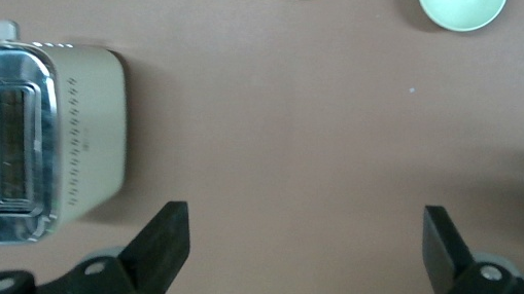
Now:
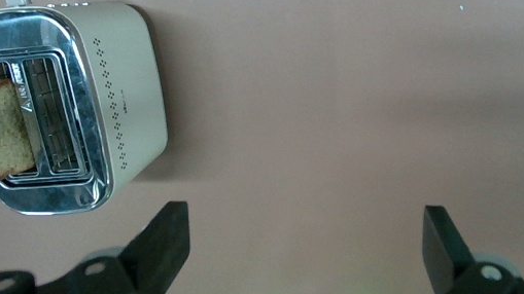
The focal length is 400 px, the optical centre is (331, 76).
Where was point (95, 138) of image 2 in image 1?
[50, 171]
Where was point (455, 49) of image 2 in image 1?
[403, 127]
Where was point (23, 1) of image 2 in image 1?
[11, 37]
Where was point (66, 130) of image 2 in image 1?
[23, 160]
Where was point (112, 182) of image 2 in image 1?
[59, 217]
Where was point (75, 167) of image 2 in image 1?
[23, 197]
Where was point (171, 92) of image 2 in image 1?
[134, 136]
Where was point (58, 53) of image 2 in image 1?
[32, 88]
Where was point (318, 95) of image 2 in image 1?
[273, 155]
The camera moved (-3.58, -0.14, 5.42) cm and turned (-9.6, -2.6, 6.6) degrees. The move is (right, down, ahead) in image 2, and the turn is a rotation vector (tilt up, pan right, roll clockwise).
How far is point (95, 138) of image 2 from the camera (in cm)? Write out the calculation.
Same point in image 1: (50, 171)
Lens distortion: small
With the camera's turn undone = (50, 171) rotated by (9.6, 2.6, -6.6) degrees = (92, 129)
Disparity in y = 129 - 138 = -9 px, too small to triangulate
Depth ~ 46.2 cm
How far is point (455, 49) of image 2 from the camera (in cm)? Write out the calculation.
Same point in image 1: (403, 127)
Lens distortion: small
With the camera's turn undone = (403, 127) rotated by (9.6, 2.6, -6.6) degrees = (423, 50)
Disparity in x = 423 - 455 = -32 px
Pixels from centre = 423 - 331 = 92 px
Depth = (focal length * move right - pixels from centre * move ahead) / disparity = (400 * (-3.58) - 92 * 5.42) / (-32) = (-1432 - 498.64) / (-32) = -1930.64 / (-32) = 60.3 cm
